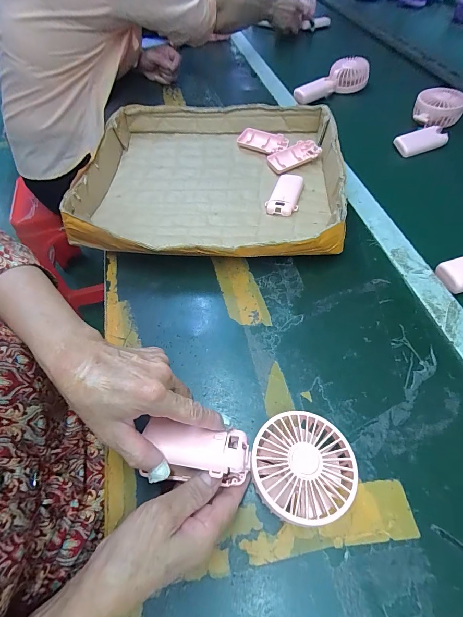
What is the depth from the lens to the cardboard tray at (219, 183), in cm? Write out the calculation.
Edge pixels: (61, 201), (347, 201)
Actual span across the line of sight ~ 47.6 cm
Span in the image = 347 - 61 = 286 px
Focal length ~ 310 px
Depth = focal length * actual span / span in the image = 310 * 47.6 / 286 = 51.6 cm
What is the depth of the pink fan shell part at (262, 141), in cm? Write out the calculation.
Edge pixels: (237, 137), (287, 146)
Actual span across the line of sight ~ 9.7 cm
Span in the image = sqrt((287 - 237)**2 + (146 - 137)**2) = 51 px
Depth = focal length * actual span / span in the image = 310 * 9.7 / 51 = 59.0 cm
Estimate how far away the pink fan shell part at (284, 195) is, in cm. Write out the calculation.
Edge pixels: (289, 174), (278, 216)
Actual span across the line of sight ~ 7.1 cm
Span in the image = sqrt((289 - 278)**2 + (216 - 174)**2) = 43 px
Depth = focal length * actual span / span in the image = 310 * 7.1 / 43 = 51.2 cm
